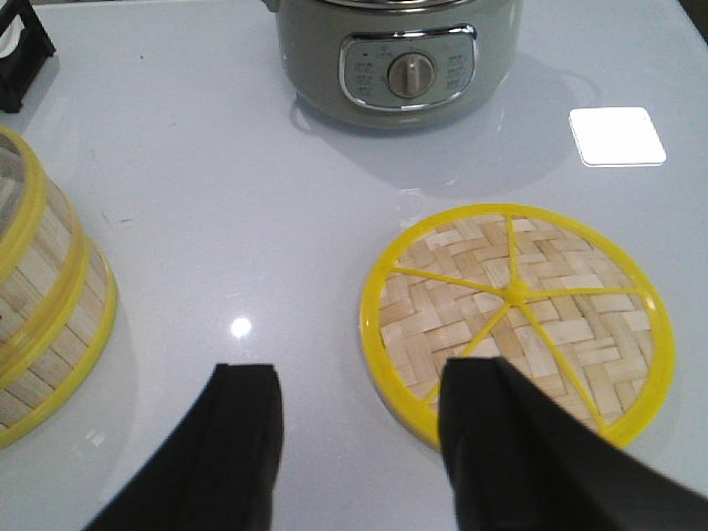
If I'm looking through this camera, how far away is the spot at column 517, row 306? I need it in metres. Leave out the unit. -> 0.382
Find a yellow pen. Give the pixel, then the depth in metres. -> yellow pen not visible
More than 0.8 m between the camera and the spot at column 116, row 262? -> no
